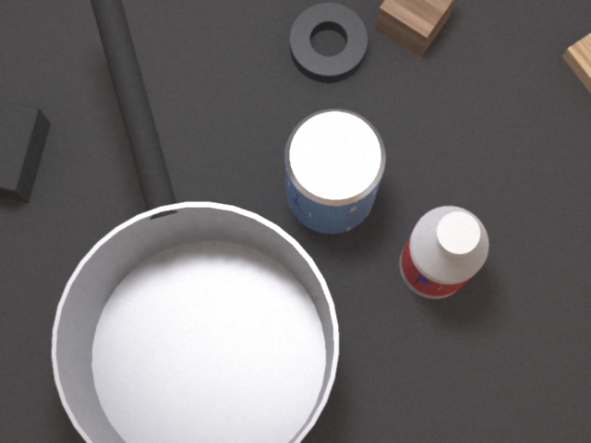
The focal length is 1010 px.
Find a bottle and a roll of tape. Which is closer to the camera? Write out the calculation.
Bottle: at (443, 252), depth ≈ 71.3 cm
Roll of tape: at (328, 21), depth ≈ 85.7 cm
Comparison: 71.3 < 85.7
Closer: bottle
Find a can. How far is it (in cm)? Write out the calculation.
Pixel: (333, 170)
Opposite edges: (285, 171), (383, 171)
Size in the image = 383 - 285 = 98 px
True size ≈ 7.1 cm
Depth = focal length · true size / size in the image = 1010 · 7.1 / 98 = 73.2 cm
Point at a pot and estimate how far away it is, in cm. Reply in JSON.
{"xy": [188, 309], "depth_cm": 81.9}
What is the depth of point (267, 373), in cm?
80.8
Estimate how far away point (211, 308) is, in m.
0.819
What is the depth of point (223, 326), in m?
0.816
